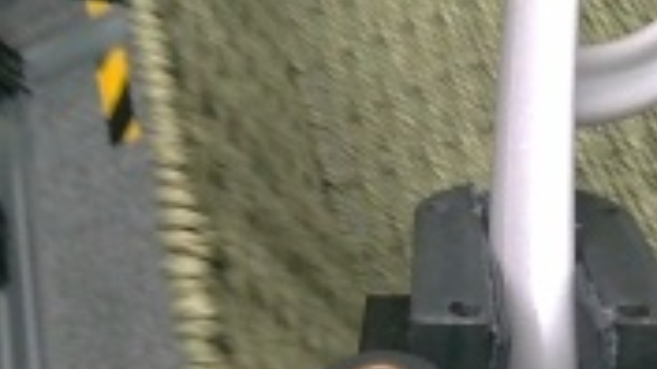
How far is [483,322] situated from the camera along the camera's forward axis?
78 mm

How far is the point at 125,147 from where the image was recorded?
4.019 feet

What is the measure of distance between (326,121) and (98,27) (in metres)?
1.154

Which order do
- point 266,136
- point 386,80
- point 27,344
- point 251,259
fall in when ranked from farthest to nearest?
point 27,344 → point 386,80 → point 266,136 → point 251,259

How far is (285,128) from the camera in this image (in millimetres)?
248

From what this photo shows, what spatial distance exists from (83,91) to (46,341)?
1.316 feet

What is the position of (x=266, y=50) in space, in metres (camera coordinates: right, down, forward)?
(-0.019, -0.044, 0.273)

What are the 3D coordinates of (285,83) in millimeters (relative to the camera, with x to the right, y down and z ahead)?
(-14, -34, 281)

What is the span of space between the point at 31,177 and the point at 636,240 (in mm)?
1262

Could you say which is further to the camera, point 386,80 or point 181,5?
point 386,80

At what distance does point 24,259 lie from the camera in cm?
119.3

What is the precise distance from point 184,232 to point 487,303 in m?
0.075

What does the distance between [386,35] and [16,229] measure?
1039 millimetres

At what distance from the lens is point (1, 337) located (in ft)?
3.743

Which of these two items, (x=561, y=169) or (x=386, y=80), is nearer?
(x=561, y=169)

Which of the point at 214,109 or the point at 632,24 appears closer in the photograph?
the point at 214,109

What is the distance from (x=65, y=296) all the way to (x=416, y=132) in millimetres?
954

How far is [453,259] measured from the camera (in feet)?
0.297

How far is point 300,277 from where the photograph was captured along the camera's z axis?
192 millimetres

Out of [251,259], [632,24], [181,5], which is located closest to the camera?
[251,259]

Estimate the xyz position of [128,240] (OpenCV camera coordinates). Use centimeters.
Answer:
(-26.6, 7.7, 114.1)

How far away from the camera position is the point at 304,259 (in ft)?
0.672

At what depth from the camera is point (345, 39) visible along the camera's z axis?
306 millimetres
